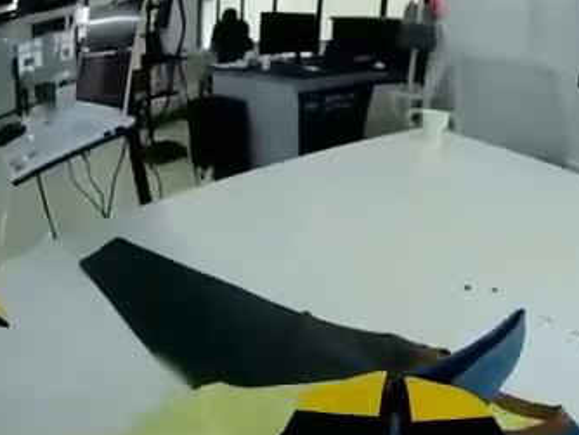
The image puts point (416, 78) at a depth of 241.6 centimetres.
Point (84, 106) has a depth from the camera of 71.3 centimetres.
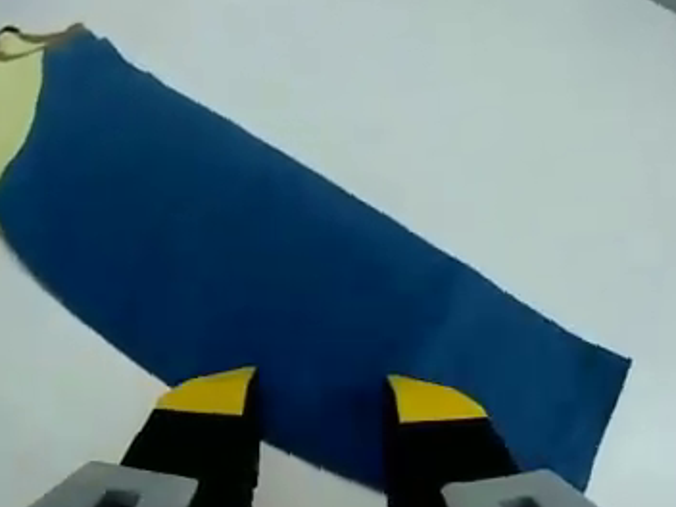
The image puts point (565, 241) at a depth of 18.2 centimetres.
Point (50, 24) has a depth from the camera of 29.6 centimetres.
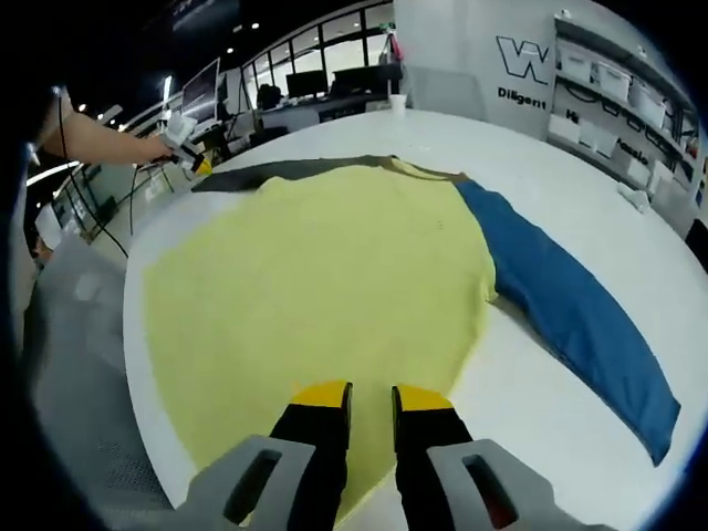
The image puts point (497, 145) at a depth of 45.6 centimetres.
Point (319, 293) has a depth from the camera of 17.8 centimetres.
